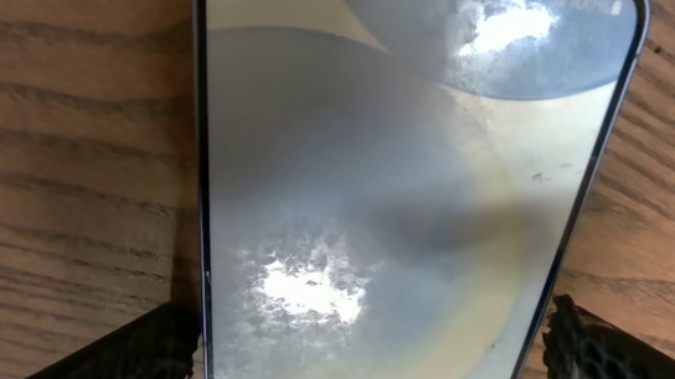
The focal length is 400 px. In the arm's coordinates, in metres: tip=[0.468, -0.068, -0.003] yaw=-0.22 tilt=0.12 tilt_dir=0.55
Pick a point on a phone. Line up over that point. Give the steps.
Phone: at (413, 79)
Spot straight below the gripper: (370, 322)
Gap right in the picture ≈ 0.007 m
Gap up in the picture ≈ 0.057 m
Picture right, in the arm's axes = (cos(yaw), sin(yaw)) = (cos(-0.22), sin(-0.22)) = (0.976, -0.218)
Picture up, in the arm's axes = (-sin(yaw), cos(yaw)) = (0.218, 0.976)
Move = gap right × picture right + gap up × picture up = 0.007 × (0.976, -0.218) + 0.057 × (0.218, 0.976) = (0.019, 0.054) m
New position = tip + move = (0.468, -0.068) + (0.019, 0.054) = (0.487, -0.014) m
Distance to move = √(0.019² + 0.054²) = 0.057 m
Lined up before moving (within 0.02 m)? 0.057 ≥ 0.02, so no
